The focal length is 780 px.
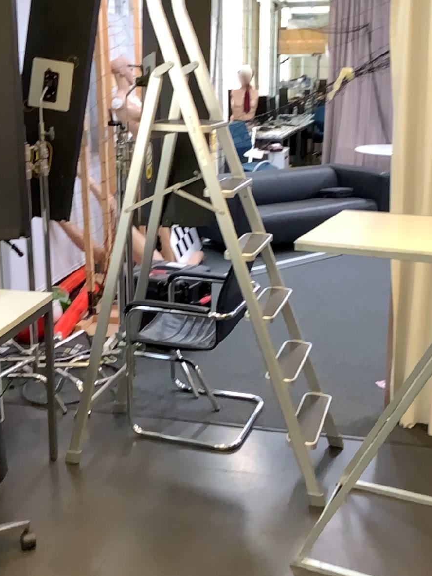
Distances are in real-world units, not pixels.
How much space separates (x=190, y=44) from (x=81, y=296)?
212 centimetres

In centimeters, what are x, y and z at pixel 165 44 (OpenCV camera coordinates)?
(-19, -94, 294)

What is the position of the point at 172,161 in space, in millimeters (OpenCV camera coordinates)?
(-187, -545, 3310)

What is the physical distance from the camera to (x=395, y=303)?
3.53 metres

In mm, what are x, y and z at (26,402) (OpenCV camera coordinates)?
(-952, 573, 3883)

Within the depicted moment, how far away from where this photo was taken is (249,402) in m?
3.91

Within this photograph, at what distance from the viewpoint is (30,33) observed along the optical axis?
3495mm

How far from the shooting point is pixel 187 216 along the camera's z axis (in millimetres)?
3486

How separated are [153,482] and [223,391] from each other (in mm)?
965

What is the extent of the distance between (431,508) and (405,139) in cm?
146

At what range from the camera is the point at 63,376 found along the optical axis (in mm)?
3803

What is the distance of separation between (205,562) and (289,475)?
676 mm

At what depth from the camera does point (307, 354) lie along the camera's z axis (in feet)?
10.4

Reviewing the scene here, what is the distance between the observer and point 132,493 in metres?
3.04

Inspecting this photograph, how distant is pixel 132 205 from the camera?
303cm

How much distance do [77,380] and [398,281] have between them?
155 cm

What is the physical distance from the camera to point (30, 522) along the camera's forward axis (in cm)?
280
